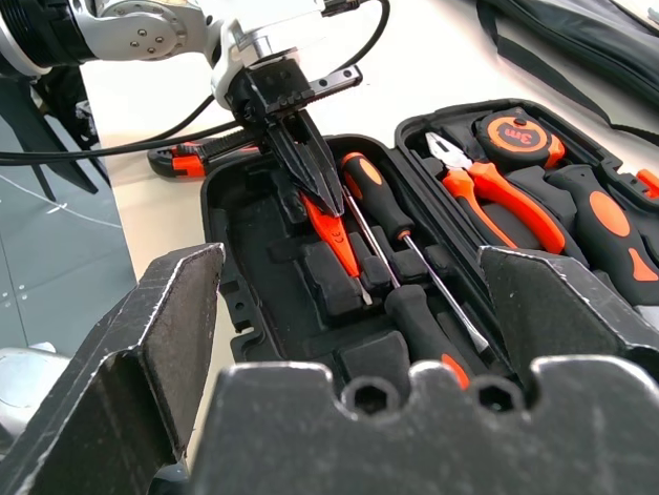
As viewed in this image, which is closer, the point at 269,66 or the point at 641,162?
the point at 269,66

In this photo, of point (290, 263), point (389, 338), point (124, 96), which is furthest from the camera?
point (124, 96)

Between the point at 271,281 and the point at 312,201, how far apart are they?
5.8cm

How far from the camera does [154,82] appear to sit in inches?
16.70

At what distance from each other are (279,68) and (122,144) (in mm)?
184

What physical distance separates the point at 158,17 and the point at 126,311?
0.851 ft

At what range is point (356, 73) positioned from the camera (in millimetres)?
276

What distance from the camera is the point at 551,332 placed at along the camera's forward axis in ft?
0.24

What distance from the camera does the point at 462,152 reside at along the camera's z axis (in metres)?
0.31

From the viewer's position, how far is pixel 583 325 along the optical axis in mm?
64

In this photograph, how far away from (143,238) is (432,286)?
0.20 m

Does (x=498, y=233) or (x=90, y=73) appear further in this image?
(x=90, y=73)

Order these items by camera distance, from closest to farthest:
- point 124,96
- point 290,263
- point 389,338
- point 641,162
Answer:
point 389,338, point 290,263, point 641,162, point 124,96

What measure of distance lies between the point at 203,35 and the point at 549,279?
0.924 ft

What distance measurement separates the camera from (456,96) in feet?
1.32

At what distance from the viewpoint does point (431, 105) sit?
39.2 centimetres

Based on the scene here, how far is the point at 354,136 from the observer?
1.029 ft

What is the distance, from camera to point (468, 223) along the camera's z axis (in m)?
0.26

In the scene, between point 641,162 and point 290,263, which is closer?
point 290,263

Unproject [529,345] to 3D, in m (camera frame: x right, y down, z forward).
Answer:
(0.038, 0.019, 0.081)

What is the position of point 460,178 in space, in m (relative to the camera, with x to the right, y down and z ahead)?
(0.089, -0.047, 0.285)

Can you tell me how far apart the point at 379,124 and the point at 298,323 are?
21.2cm

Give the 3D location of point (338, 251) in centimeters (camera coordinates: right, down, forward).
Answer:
(0.6, 0.2, 25.1)
